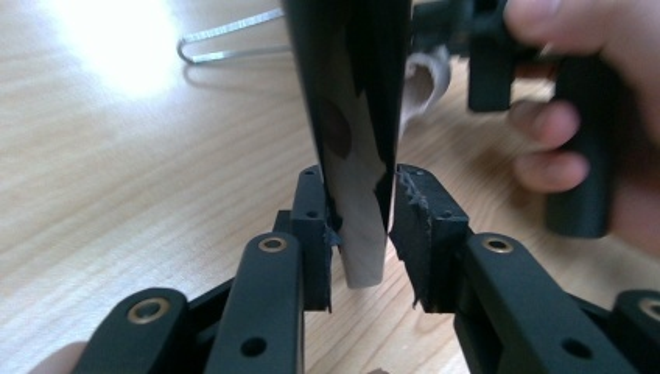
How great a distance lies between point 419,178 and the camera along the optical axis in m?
0.10

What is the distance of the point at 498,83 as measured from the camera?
16.0 centimetres

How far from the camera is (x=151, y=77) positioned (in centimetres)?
17.8

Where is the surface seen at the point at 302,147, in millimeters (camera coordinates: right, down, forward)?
(-14, -21, 175)

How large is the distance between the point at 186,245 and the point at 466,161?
15.3 cm

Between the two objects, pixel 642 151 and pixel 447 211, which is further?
pixel 642 151

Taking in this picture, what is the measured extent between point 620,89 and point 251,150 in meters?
0.16

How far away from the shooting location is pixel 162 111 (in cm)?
16.8

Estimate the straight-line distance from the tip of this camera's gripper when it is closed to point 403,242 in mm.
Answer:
25

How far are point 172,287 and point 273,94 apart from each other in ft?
0.37

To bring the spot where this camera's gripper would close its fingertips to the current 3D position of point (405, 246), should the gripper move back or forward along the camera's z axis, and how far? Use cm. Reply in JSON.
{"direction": "back", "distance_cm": 1.8}

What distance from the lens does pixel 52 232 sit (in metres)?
0.13

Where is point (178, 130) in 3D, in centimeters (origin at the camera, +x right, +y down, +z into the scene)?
(-7.4, -2.8, 16.5)

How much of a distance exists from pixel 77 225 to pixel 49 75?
3.43 inches

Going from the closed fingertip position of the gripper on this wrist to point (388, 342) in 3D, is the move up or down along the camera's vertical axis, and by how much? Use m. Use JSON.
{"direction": "down", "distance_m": 0.059}

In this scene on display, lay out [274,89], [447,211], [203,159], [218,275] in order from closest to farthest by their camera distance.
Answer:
[447,211] < [218,275] < [203,159] < [274,89]

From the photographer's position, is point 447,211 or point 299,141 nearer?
point 447,211

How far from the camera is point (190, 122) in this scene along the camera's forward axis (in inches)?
6.64

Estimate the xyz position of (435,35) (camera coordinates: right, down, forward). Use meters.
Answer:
(0.044, -0.064, 0.141)

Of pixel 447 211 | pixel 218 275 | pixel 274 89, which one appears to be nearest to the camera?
pixel 447 211

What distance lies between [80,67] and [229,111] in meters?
0.08

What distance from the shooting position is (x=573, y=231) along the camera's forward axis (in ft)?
0.52

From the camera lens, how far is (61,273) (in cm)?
12.2

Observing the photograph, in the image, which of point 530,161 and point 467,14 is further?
point 530,161

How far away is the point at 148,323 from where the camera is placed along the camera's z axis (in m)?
0.05

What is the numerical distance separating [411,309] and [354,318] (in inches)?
1.00

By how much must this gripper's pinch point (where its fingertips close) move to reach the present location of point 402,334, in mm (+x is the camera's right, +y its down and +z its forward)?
(19, 57, 24)
